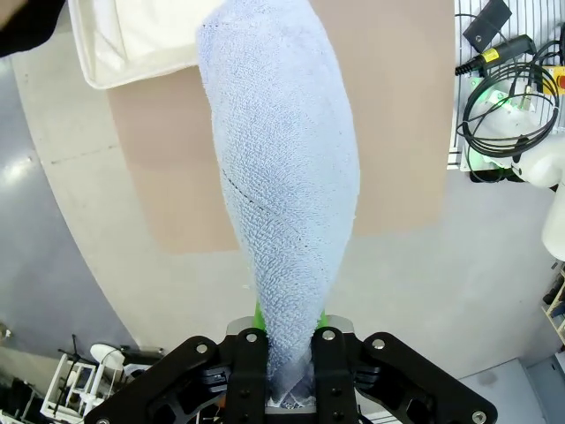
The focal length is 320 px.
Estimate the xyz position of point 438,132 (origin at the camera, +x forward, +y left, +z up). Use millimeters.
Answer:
(517, -284, 151)

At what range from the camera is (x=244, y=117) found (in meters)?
0.113

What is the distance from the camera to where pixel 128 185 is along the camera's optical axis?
1517 millimetres

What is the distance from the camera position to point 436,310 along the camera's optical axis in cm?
213.8

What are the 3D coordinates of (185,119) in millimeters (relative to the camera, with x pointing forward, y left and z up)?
(496, 157, 158)

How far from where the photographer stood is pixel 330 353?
0.325ft

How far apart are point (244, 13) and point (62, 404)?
134.12 inches

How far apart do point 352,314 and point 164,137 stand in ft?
6.290

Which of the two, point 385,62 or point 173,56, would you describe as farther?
point 385,62

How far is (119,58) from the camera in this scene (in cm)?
38.9

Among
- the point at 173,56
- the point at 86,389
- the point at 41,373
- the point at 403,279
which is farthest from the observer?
the point at 41,373

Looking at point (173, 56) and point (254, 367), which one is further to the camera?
point (173, 56)

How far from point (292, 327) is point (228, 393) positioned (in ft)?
0.119

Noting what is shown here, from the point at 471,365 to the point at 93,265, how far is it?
11.990ft

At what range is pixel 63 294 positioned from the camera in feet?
6.604

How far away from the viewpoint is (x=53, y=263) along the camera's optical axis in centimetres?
184.0

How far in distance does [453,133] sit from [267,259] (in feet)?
2.320

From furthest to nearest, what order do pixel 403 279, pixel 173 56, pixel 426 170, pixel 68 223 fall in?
pixel 403 279, pixel 68 223, pixel 426 170, pixel 173 56

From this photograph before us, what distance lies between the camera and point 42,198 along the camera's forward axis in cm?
155.9

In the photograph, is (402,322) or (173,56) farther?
(402,322)

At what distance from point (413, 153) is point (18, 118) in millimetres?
1895

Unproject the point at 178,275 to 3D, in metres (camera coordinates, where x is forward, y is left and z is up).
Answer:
(1.856, 0.623, -0.362)

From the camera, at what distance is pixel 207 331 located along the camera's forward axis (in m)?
2.166
